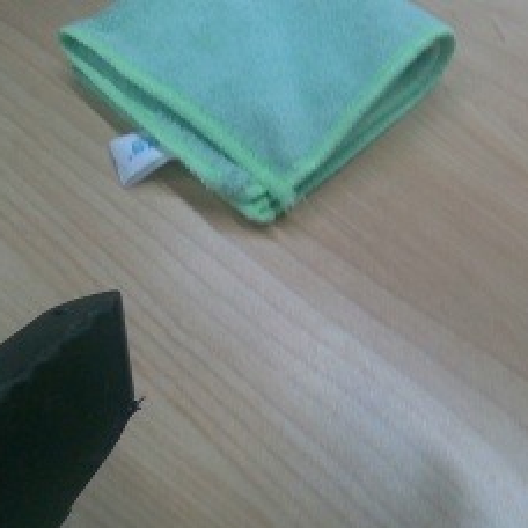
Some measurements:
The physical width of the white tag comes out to 1.9cm.
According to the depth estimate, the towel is 19.4cm from the camera.
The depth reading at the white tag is 19.2cm.
